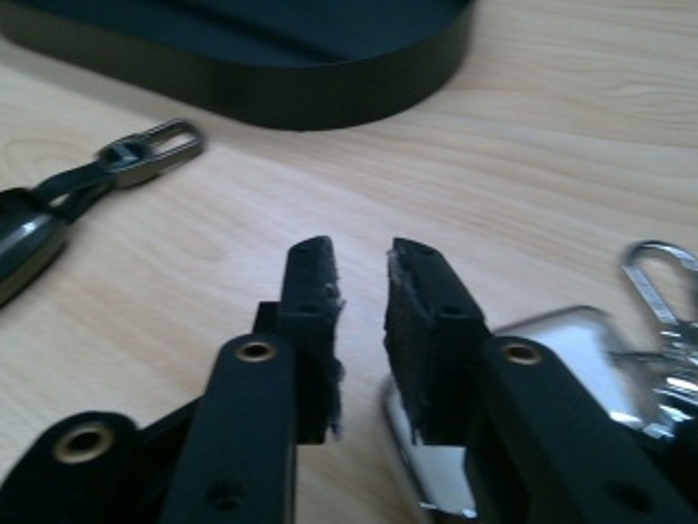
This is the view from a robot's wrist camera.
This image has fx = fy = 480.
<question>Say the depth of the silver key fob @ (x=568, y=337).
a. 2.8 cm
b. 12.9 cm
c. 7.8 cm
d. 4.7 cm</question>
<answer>b</answer>
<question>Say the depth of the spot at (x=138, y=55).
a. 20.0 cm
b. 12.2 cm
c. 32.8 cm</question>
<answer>a</answer>
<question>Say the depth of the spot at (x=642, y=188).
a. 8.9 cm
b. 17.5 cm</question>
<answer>b</answer>
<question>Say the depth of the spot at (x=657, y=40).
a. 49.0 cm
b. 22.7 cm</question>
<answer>b</answer>
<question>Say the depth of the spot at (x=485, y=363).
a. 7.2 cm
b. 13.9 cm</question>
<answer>a</answer>
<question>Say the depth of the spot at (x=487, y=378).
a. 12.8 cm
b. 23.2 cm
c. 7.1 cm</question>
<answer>c</answer>
